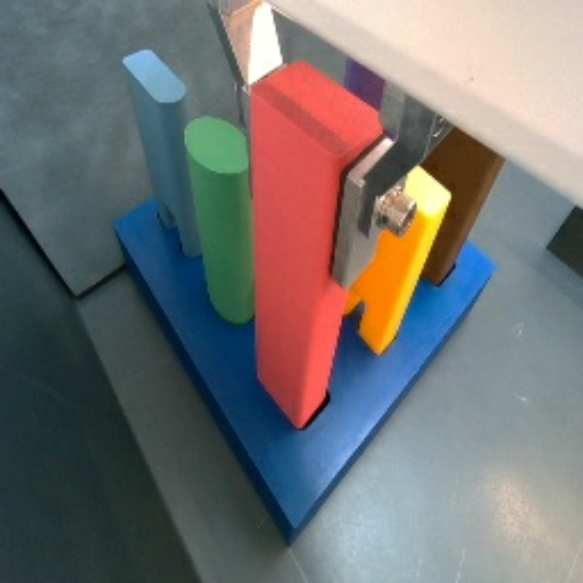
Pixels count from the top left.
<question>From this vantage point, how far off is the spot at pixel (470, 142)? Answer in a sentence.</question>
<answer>Relative to the camera, the spot at pixel (470, 142) sits at a depth of 21.5 cm.</answer>
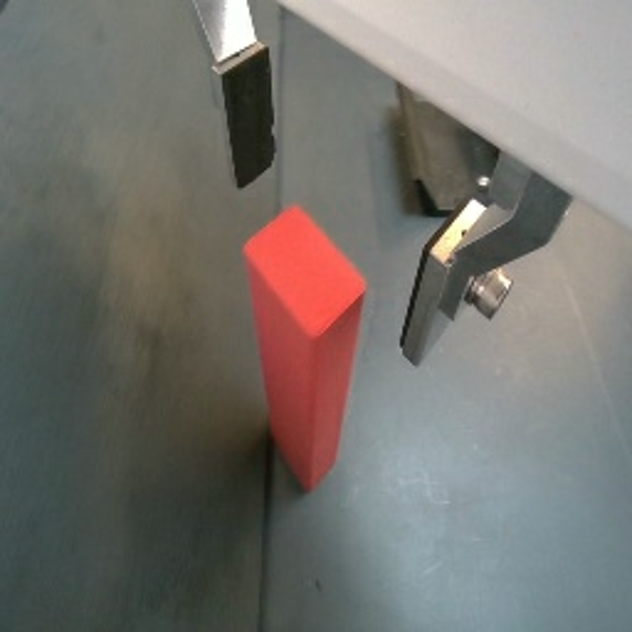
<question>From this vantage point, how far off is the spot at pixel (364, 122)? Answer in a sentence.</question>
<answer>Relative to the camera, the spot at pixel (364, 122) sits at a depth of 40.5 cm.</answer>
